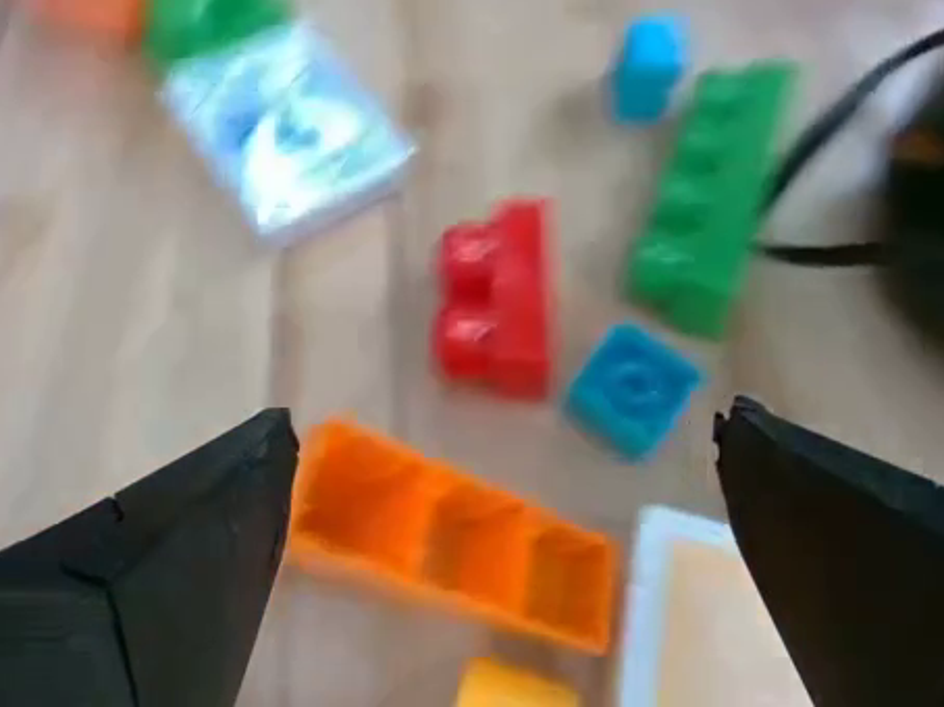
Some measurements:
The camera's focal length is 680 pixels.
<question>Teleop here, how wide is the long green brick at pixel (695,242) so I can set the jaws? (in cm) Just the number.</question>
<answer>3.7</answer>
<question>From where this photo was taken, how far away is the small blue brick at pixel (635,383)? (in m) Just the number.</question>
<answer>0.219</answer>
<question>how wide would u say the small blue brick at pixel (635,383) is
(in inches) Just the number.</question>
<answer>1.3</answer>
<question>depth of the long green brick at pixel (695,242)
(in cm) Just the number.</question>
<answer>23.6</answer>
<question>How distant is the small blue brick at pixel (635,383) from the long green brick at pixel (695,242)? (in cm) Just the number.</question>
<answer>5.7</answer>
